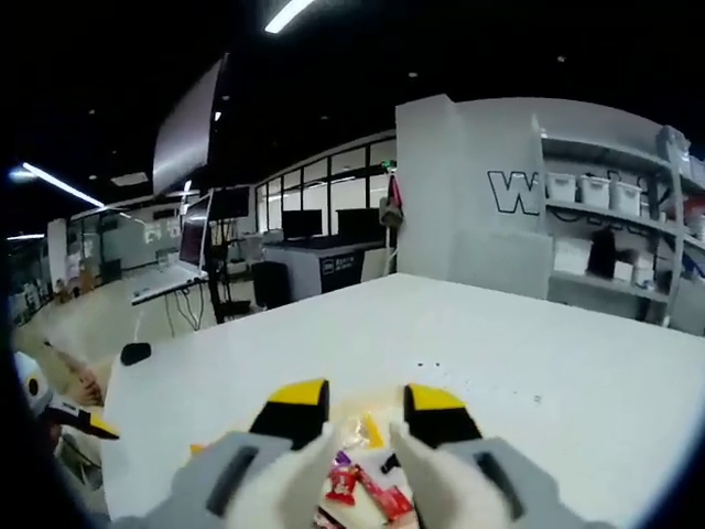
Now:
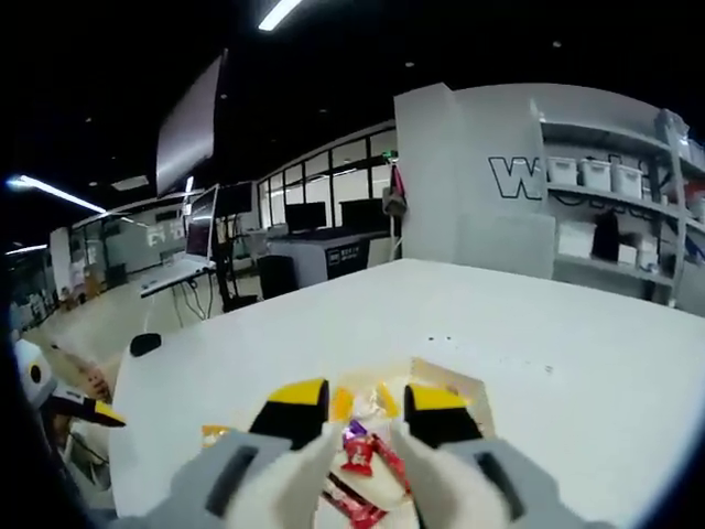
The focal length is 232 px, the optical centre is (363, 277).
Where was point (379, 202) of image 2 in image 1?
[376, 212]
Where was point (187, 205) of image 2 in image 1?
[185, 205]
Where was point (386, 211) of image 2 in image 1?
[382, 221]
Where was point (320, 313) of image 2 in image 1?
[310, 331]
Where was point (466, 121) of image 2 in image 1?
[467, 134]
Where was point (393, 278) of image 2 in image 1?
[387, 294]
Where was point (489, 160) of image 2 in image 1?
[488, 174]
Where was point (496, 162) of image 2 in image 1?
[494, 176]
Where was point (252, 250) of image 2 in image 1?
[247, 255]
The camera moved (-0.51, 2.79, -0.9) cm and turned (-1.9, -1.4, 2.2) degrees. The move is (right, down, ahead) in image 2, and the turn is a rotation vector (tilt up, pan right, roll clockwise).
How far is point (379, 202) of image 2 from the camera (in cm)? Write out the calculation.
Same point in image 1: (376, 212)
Lens distortion: small
Corrected for the turn = (376, 212) rotated by (1.9, 1.4, -2.2) degrees = (379, 203)
Disparity in y = 203 − 202 = 1 px, too small to triangulate
Estimated depth ≈ 321.0 cm
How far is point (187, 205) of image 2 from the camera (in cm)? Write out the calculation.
Same point in image 1: (185, 205)
Lens distortion: too large to triangulate
Estimated depth ≈ 480.7 cm
